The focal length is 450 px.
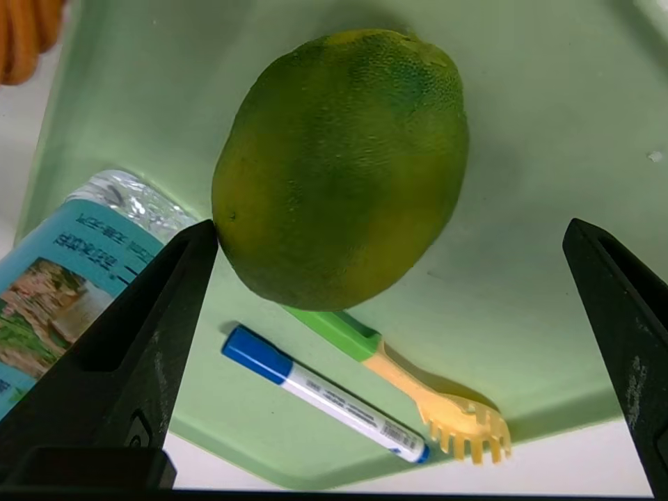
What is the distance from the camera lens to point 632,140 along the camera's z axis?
0.138m

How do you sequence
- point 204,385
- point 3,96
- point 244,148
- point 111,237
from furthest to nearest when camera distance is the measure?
1. point 204,385
2. point 3,96
3. point 111,237
4. point 244,148

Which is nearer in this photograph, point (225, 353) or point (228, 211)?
point (228, 211)

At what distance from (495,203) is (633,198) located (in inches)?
1.76

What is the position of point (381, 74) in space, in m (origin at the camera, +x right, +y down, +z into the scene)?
(0.011, -0.041, 0.105)

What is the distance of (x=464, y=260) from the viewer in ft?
0.611

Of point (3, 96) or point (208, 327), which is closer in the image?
point (3, 96)

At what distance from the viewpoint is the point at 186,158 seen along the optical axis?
0.196 m

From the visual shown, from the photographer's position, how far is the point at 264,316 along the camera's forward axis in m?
0.251

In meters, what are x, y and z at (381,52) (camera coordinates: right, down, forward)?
(0.011, -0.047, 0.107)

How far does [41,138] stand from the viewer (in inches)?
8.15

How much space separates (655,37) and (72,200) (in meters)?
0.197

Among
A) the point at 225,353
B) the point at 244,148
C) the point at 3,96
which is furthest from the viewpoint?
the point at 225,353

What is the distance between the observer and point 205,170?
19.7 cm

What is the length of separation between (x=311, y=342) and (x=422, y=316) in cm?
6.9

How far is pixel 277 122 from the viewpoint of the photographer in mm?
110

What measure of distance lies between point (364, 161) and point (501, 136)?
0.068 m

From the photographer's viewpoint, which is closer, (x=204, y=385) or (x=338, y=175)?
(x=338, y=175)

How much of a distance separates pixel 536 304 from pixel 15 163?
0.834ft

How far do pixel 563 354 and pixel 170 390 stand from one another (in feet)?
0.583

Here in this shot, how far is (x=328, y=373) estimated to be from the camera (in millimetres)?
265

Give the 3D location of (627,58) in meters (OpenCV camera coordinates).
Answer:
(0.083, -0.054, 0.125)

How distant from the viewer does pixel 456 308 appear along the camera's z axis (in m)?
0.205
